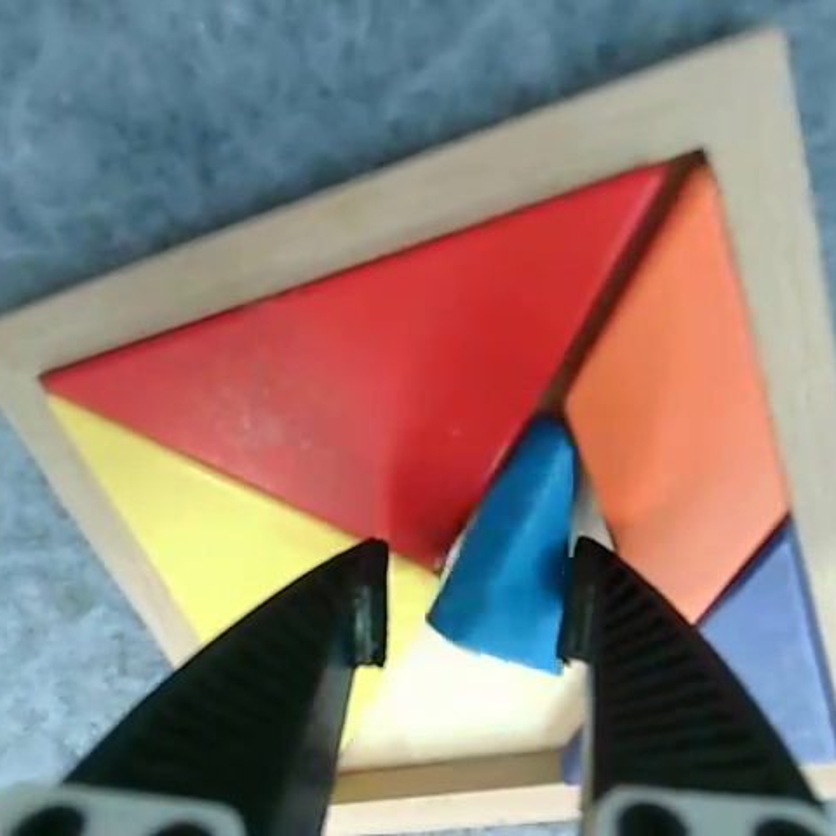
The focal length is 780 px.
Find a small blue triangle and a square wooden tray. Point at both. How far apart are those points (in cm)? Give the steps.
Small blue triangle: at (500, 600), depth ≈ 11.2 cm
Square wooden tray: at (721, 100), depth ≈ 8.9 cm
Difference across the image ≈ 6.6 cm
Depth difference = 11.2 - 8.9 = 2.3 cm
Distance = √(difference across the image² + depth difference²) = √(6.6² + 2.3²) = 7.0 cm
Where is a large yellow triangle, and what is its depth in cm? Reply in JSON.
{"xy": [225, 544], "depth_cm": 13.1}
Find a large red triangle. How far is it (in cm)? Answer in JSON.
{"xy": [368, 392], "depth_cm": 11.2}
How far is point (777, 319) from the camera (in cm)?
10.0
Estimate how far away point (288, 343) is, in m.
0.111
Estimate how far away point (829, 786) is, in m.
0.134
